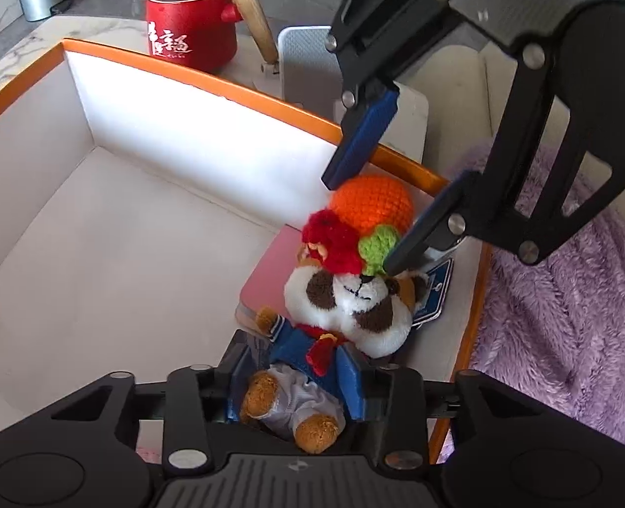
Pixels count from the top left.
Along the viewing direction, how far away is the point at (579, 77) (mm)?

roughly 71 millimeters

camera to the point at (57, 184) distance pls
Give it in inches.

roughly 8.1 inches

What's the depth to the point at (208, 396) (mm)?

roughly 91 millimeters

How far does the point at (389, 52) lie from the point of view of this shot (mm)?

roughly 128 millimeters

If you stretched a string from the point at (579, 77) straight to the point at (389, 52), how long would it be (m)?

roughly 0.078 meters

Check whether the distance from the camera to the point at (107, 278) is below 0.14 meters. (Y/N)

N

